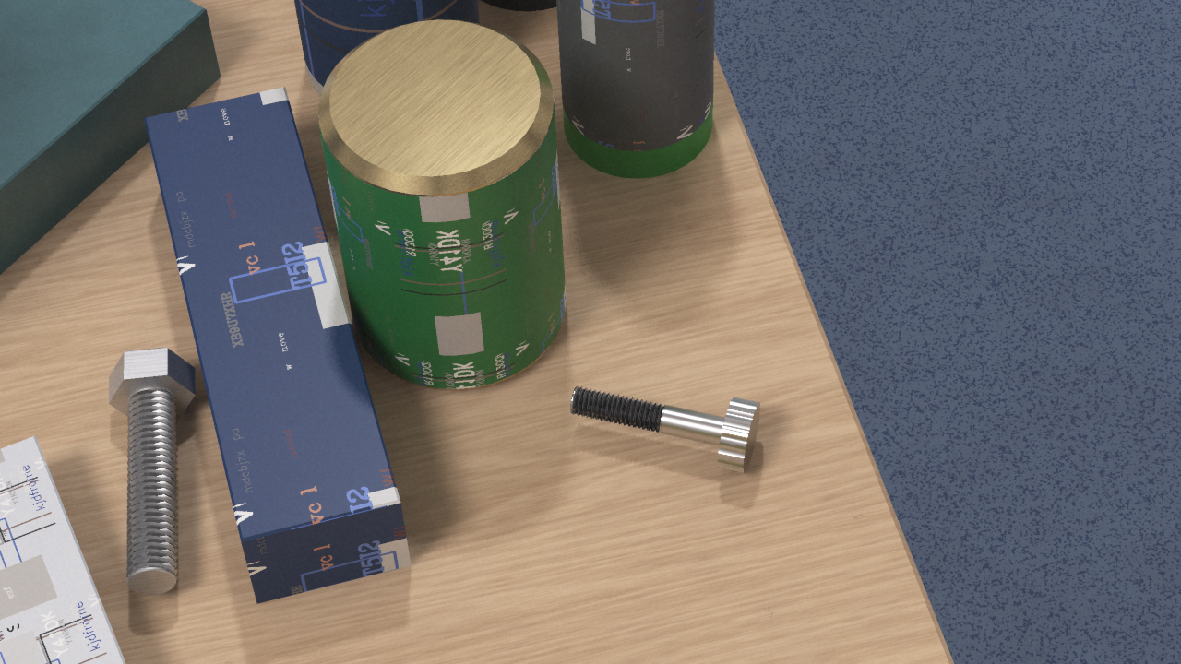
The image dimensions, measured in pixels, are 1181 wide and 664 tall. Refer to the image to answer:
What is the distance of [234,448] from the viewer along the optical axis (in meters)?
0.799

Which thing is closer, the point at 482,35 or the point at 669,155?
the point at 482,35

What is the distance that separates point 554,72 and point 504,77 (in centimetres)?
15.2

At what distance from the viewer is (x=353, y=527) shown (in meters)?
0.789

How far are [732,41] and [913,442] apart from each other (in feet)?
1.320

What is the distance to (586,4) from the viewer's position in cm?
84.9

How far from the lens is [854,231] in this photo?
1877 millimetres

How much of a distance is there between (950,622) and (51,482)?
3.179ft

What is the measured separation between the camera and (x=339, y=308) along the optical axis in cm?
83.1

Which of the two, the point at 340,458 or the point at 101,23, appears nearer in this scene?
the point at 340,458

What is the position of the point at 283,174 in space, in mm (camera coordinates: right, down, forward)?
(-105, -54, 867)

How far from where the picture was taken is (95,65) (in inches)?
35.52

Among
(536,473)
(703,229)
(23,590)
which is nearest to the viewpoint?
(23,590)

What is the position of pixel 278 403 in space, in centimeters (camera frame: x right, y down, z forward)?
(-10.0, 2.3, 80.9)

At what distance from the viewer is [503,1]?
96.2 cm

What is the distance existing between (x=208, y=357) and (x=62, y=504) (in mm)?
66

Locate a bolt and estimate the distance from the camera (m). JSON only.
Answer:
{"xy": [151, 459], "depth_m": 0.821}

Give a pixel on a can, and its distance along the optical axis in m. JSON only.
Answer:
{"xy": [447, 201], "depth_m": 0.774}

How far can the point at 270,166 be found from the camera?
870 millimetres
